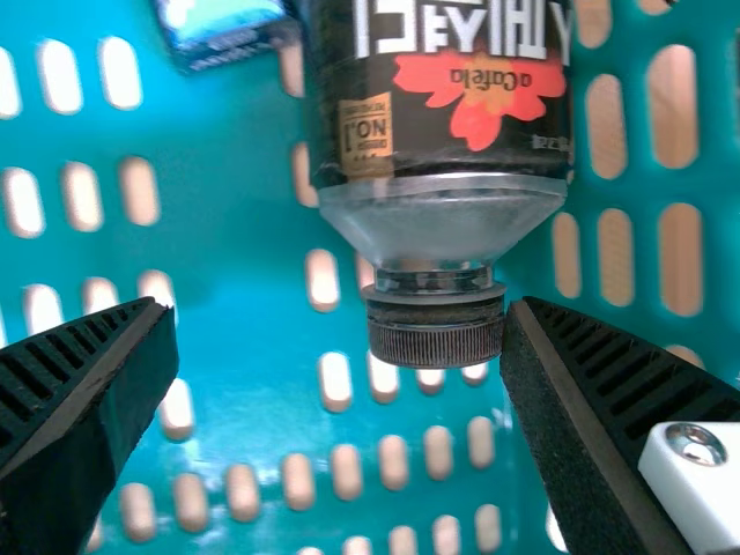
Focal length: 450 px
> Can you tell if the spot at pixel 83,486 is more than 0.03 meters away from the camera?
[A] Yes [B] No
A
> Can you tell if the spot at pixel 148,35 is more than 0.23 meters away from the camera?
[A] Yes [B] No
B
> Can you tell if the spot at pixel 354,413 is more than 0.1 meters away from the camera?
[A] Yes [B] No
A
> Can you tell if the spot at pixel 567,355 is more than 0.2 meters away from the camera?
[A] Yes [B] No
B
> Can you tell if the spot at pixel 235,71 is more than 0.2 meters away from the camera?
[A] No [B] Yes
A
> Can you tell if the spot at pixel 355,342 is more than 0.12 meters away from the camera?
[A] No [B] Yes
B
